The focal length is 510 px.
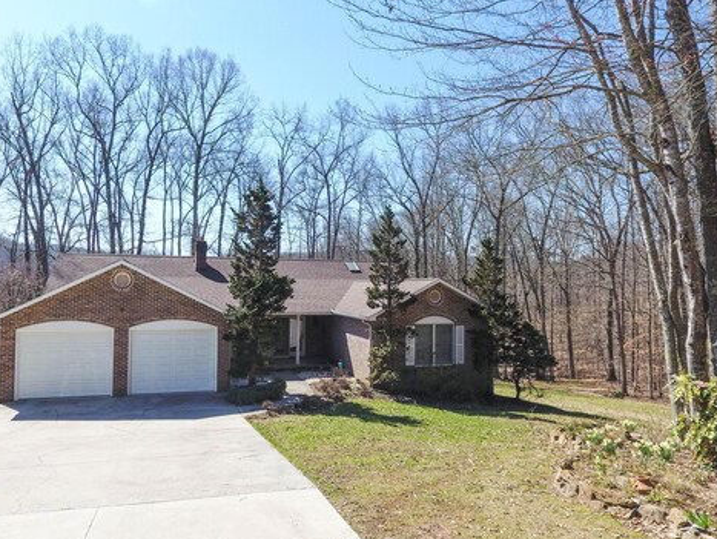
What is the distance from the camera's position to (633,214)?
73.8 feet

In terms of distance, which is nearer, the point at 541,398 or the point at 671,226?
the point at 671,226

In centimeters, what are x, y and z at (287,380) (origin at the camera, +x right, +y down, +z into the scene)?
(-231, 363, 1673)

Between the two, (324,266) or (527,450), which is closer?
(527,450)

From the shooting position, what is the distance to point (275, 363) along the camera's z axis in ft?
62.1

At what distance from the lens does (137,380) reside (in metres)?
14.2

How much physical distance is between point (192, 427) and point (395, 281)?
770 cm

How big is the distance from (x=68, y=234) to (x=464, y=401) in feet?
82.0

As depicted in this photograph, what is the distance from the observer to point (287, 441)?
9390mm

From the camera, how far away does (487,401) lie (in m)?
16.4

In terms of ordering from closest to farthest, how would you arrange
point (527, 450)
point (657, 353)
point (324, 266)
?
point (527, 450), point (324, 266), point (657, 353)

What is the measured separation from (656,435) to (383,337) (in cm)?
880

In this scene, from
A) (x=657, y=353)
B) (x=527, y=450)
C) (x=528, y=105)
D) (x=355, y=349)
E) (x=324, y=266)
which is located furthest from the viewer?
(x=657, y=353)

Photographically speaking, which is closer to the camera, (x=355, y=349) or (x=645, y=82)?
(x=645, y=82)

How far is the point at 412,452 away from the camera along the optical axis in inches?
344

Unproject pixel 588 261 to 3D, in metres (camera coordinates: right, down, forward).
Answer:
(12.01, -0.38, 27.02)

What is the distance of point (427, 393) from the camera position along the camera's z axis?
16002 millimetres

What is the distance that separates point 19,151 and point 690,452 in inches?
1246

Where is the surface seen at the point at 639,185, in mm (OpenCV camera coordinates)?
(5168, -1545, 9573)

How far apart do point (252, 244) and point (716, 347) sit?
11468 millimetres

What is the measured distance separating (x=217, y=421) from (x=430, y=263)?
24747 millimetres

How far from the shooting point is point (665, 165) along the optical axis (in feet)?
25.0

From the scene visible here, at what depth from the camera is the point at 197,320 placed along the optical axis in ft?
48.2
